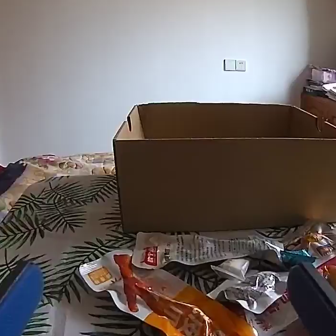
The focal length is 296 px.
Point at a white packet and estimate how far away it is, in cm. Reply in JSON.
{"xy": [198, 249], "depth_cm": 31.1}
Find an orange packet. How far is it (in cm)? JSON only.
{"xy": [193, 326], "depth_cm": 21.3}
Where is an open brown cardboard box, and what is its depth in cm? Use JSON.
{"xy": [231, 168], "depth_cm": 32.9}
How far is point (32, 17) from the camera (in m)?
1.78
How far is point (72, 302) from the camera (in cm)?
25.7
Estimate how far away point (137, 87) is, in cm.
208.9
